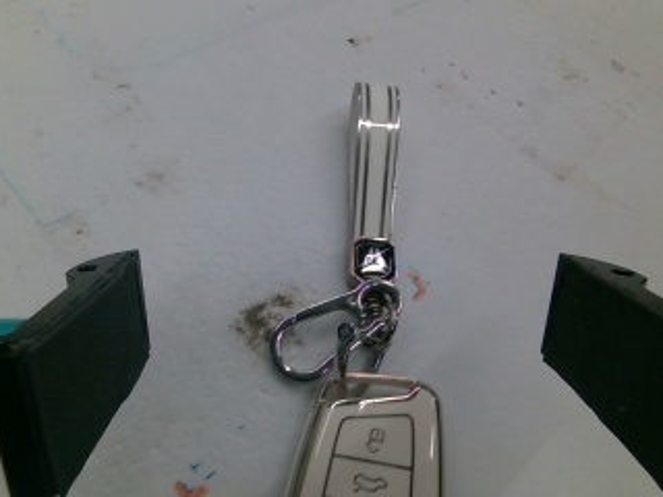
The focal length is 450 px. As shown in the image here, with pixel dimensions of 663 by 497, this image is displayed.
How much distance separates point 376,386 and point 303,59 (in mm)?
161

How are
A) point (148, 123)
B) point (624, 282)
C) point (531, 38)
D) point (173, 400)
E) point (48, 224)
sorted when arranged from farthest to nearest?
point (531, 38)
point (148, 123)
point (48, 224)
point (173, 400)
point (624, 282)

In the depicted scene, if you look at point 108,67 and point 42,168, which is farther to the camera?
point 108,67

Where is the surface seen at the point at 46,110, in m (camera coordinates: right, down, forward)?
(-0.122, -0.059, 0.183)

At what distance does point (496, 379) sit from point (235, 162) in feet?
0.42

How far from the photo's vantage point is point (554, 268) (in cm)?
18.2

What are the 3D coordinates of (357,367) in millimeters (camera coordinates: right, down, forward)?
(8, 39, 150)

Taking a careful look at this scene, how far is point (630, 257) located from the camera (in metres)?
0.19

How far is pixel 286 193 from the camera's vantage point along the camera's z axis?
18.0 cm

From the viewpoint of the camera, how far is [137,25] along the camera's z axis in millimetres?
217

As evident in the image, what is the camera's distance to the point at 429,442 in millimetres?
136

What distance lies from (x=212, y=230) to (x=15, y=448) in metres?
0.11

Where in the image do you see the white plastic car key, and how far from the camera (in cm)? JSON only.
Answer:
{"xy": [367, 435], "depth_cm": 13.4}

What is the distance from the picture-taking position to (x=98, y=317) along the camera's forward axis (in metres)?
0.08

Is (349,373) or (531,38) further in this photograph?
(531,38)

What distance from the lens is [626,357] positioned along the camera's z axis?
0.269 feet

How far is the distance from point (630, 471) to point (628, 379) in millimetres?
91

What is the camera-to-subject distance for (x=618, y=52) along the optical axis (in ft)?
0.87
